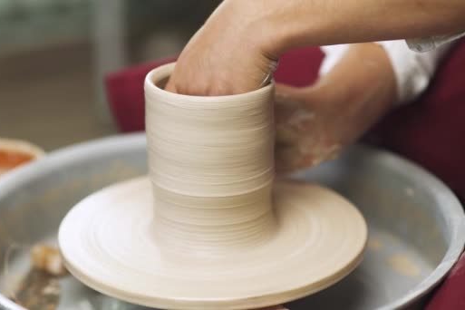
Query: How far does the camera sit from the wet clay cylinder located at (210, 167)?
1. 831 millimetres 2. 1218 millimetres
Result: 1
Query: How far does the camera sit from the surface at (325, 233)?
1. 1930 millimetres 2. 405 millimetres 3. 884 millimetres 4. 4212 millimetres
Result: 3
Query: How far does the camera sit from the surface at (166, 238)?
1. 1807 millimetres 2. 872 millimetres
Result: 2
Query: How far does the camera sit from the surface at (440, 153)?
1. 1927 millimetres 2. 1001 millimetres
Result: 2
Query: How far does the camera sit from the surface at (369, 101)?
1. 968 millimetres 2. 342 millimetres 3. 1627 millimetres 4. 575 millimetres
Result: 1
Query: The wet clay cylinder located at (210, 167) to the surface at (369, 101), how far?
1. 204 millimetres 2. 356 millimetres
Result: 1
